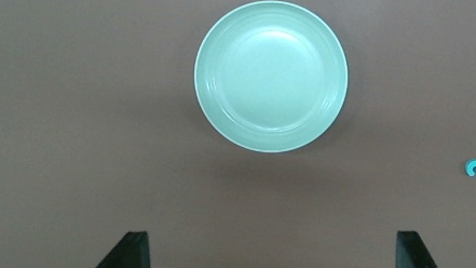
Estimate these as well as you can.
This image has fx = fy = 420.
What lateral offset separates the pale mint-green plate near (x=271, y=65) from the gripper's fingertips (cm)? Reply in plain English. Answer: Measured sideways from the fingers, the position of the pale mint-green plate near (x=271, y=65) is 2.9 centimeters left.
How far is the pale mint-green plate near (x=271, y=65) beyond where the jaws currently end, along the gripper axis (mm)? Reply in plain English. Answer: For the fingertips to be even with the pale mint-green plate near (x=271, y=65), the arm must advance 400 millimeters.
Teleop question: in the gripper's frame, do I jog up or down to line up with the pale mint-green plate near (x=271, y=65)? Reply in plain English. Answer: In gripper coordinates, pointing straight at the pale mint-green plate near (x=271, y=65) requires the gripper to move up.
